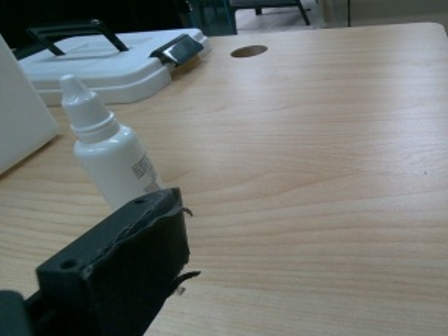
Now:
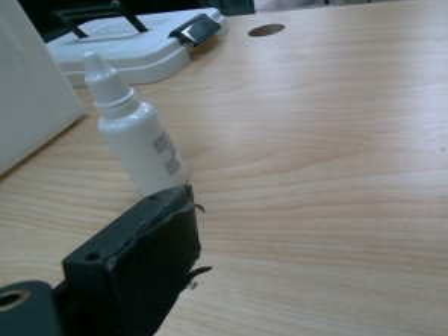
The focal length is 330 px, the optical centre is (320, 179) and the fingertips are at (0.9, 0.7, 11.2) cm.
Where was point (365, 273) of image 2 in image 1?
[352, 300]
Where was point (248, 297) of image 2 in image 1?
[232, 329]
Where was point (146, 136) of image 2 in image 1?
[125, 161]
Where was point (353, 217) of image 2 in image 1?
[338, 242]
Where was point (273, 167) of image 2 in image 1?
[256, 191]
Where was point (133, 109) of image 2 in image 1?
[113, 133]
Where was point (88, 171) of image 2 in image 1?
[61, 195]
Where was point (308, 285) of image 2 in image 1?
[294, 314]
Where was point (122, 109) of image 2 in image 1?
[100, 133]
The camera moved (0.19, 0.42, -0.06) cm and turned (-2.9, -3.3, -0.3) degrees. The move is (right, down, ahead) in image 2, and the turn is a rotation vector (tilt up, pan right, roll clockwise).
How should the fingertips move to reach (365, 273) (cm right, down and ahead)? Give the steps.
In image 1: (352, 300)
Lens distortion: small
With the camera's turn undone = (352, 300) rotated by (2.9, 3.3, 0.3) degrees = (370, 282)
Shift in y = 282 - 273 = 9 px, too small to triangulate
Depth ≈ 13.9 cm
Right of the camera = (x - centre x) · depth / focal length = (365 - 320) · 13.9 / 330 = 1.9 cm
Down from the camera = (y - centre y) · depth / focal length = (273 - 179) · 13.9 / 330 = 4.0 cm
From the fingertips = (right, down, depth) - fingertips = (1.9, 4.0, 13.9) - (0.9, 0.7, 11.2) = (1.0, 3.3, 2.7) cm
If I closed now, would that point be between the fingertips? no
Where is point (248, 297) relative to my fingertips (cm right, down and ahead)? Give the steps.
In image 1: (232, 329)
Lens distortion: small
With the camera's turn undone = (232, 329) rotated by (2.9, 3.3, 0.3) degrees = (253, 307)
Shift in y = 307 - 297 = 10 px
Pixels from centre = 307 - 179 = 128 px
Depth = (focal length · move down - pixels from centre · move ahead) / shift = (330 · 0.42 - 128 · (-0.06)) / 10 = (138.6 - (-7.68)) / 10 = 146.28 / 10 = 14.6 cm
Right of the camera = (x - centre x) · depth / focal length = (248 - 320) · 14.6 / 330 = -3.2 cm
Down from the camera = (y - centre y) · depth / focal length = (297 - 179) · 14.6 / 330 = 5.2 cm
From the fingertips = (right, down, depth) - fingertips = (-3.2, 5.2, 14.6) - (0.9, 0.7, 11.2) = (-4.1, 4.5, 3.4) cm
If I closed now, would that point be between the fingertips? no
